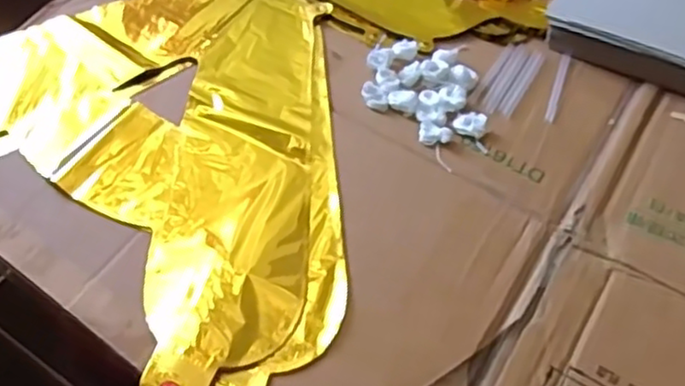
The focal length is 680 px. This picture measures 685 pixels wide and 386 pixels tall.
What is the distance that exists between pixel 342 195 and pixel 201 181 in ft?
0.341

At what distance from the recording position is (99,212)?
0.479 m

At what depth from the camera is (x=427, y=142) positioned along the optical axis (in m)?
0.543

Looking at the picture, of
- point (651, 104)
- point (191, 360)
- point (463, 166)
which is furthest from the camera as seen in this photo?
point (651, 104)

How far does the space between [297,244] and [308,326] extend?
0.193 ft

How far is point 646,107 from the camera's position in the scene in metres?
0.588

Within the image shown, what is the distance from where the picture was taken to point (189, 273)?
1.495ft

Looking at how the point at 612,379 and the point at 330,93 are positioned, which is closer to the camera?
the point at 612,379

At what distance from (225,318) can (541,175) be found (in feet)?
0.850

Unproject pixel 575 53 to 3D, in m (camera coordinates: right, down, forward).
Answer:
(0.194, -0.120, 0.616)

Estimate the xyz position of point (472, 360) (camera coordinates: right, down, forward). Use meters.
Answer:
(0.078, 0.103, 0.450)

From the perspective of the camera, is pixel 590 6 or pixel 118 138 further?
pixel 590 6

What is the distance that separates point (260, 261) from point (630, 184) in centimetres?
27.8

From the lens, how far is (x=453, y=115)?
55.5 cm

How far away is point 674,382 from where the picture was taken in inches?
17.83

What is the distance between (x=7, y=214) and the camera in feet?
1.553

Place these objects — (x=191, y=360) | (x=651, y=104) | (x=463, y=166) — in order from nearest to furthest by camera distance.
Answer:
(x=191, y=360) → (x=463, y=166) → (x=651, y=104)

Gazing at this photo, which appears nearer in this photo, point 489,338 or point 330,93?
point 489,338

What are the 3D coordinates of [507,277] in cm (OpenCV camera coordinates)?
(10.6, 5.5, 48.3)

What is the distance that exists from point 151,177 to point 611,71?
391mm

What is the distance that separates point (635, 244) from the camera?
508 millimetres

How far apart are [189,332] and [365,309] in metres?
0.115

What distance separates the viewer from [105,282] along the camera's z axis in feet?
1.481
